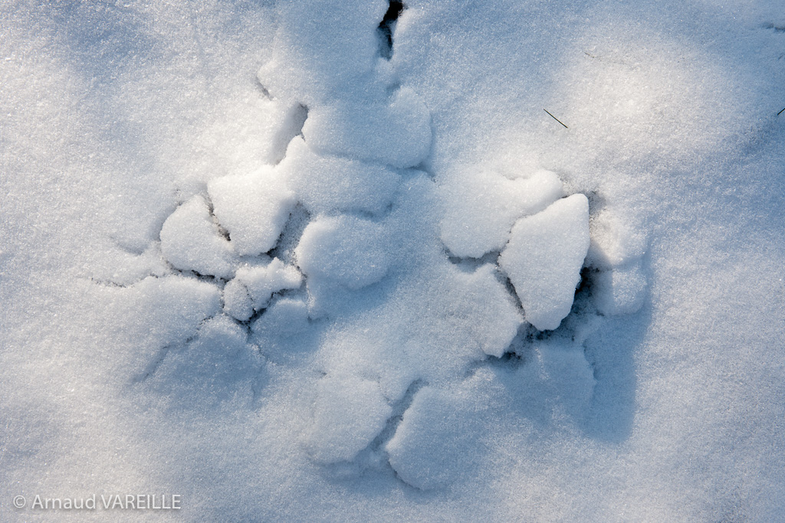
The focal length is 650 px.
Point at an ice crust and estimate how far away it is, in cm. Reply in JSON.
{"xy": [549, 259], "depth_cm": 34.9}
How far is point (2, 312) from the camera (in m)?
0.377
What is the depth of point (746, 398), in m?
0.372
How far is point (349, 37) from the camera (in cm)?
37.6
